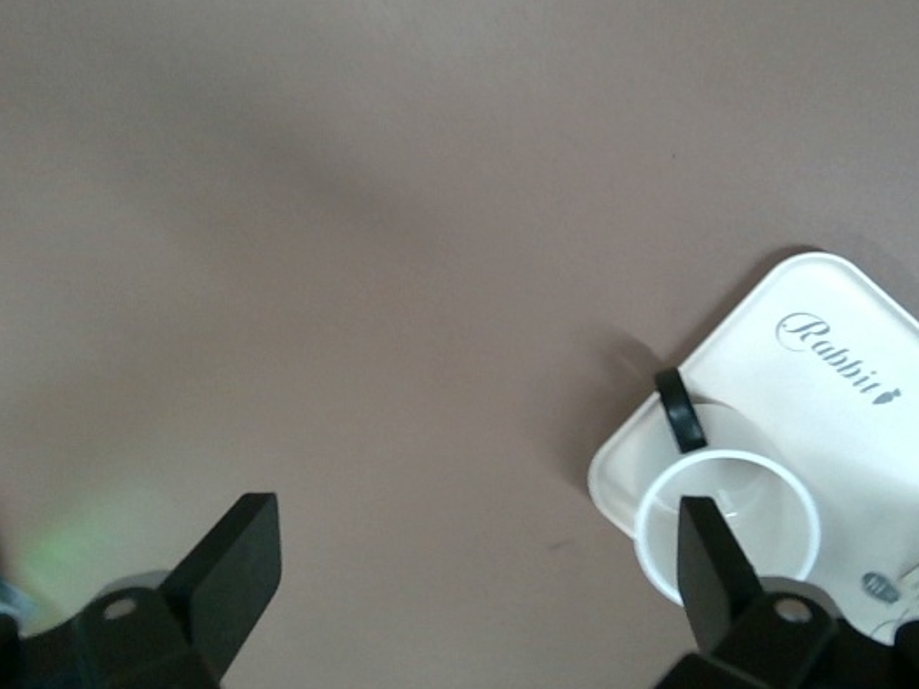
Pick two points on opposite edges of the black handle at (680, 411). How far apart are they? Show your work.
Physical span ≈ 4.7 cm
Endpoints: (664, 369), (695, 449)
Span in pixels = √((695 - 664)² + (449 - 369)²) = 86 px
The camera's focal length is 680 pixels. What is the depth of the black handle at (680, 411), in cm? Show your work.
Distance from the camera = focal length · physical span / span in pixels = 680 · 4.7 / 86 = 37.2 cm
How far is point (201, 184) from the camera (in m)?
0.446
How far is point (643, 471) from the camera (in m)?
0.441
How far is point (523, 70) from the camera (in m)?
0.412
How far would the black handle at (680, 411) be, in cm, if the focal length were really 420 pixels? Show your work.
Distance from the camera = focal length · physical span / span in pixels = 420 · 4.7 / 86 = 23.0 cm
